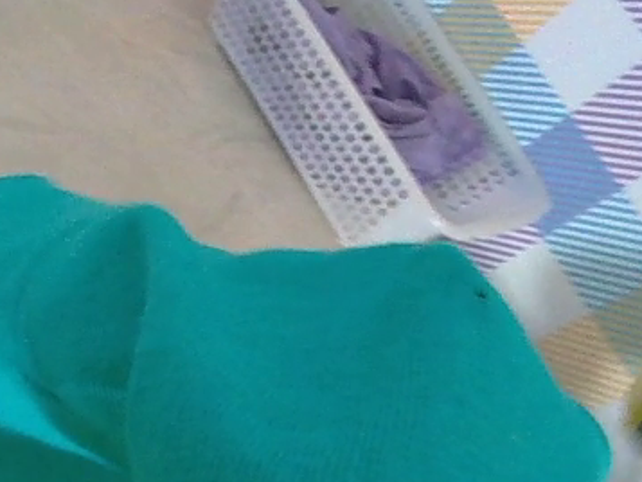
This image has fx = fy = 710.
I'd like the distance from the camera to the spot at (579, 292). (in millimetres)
About 734 mm
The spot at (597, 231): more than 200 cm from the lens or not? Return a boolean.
False
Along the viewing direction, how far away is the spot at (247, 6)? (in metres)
About 0.620 m
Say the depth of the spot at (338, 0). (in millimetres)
About 803 mm
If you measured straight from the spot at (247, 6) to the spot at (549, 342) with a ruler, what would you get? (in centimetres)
About 45.0 cm
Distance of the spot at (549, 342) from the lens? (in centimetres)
About 75.5 cm
